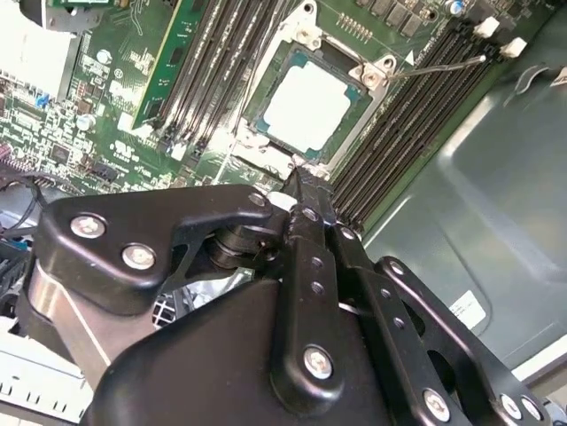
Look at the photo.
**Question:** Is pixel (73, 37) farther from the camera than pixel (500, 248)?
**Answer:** yep

